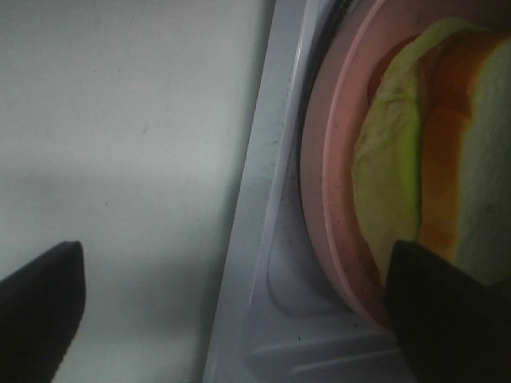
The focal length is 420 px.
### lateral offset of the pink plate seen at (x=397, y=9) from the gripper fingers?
right by 8.8 centimeters

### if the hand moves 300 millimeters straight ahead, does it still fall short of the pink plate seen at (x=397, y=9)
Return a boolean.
false

